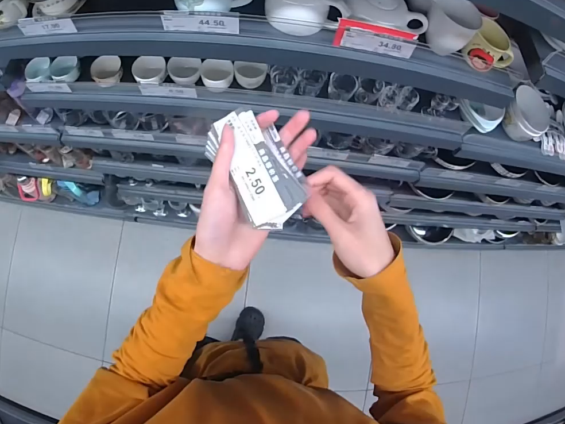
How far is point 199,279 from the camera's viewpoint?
0.31 m

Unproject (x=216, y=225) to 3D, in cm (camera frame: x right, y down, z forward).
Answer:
(-5.6, 1.1, 29.8)

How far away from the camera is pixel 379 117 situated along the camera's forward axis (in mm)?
601

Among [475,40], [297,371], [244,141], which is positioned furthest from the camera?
[297,371]

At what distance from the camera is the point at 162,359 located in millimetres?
354

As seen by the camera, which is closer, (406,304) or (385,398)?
(406,304)

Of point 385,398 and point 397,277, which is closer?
point 397,277

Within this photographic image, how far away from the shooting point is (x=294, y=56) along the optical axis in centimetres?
54.8

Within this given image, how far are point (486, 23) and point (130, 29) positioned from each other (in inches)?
19.60

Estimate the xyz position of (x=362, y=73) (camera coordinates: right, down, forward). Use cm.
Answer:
(14.3, -23.1, 55.8)

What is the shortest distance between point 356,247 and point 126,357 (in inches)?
11.06

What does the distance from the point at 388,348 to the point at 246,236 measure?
0.718ft

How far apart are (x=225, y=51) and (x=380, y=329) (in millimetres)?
474

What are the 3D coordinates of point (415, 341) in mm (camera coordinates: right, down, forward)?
(155, 149, 365)

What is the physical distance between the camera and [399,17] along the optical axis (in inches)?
15.78

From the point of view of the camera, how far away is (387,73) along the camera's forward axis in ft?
1.83

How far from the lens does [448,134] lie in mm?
619

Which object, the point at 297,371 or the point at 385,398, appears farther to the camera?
the point at 297,371

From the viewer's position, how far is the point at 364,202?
1.068 ft

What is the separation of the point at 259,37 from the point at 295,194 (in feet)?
0.81

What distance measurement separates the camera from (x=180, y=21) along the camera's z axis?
38.4 cm

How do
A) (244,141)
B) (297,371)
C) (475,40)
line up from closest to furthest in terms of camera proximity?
(244,141) < (475,40) < (297,371)

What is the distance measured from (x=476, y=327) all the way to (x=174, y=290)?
5.942 feet
